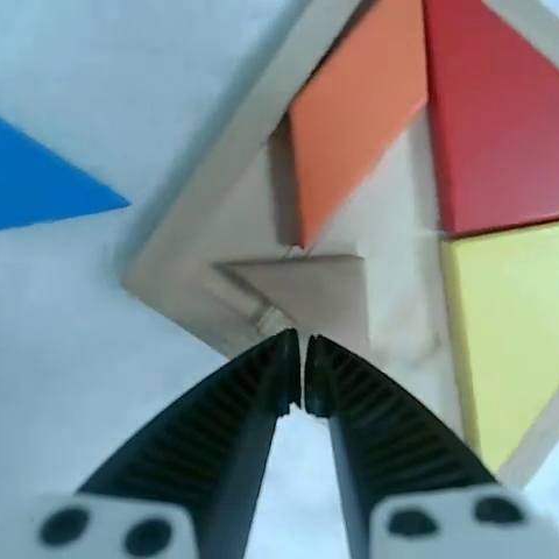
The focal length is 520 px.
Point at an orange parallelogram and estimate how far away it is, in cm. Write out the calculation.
Location: (360, 106)
Endpoints: (307, 83), (390, 143)
Apparent size = √((390 − 307)² + (143 − 83)²) = 102 px
Actual size ≈ 2.4 cm
Distance from the camera = focal length × actual size / apparent size = 520 × 2.4 / 102 = 12.2 cm
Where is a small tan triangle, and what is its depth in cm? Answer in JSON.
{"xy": [306, 292], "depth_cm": 13.5}
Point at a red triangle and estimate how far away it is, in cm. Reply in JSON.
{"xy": [512, 127], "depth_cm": 13.2}
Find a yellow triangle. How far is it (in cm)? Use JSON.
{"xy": [533, 313], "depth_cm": 13.8}
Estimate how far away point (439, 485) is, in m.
0.081
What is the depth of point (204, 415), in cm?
9.7
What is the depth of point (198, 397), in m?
0.102
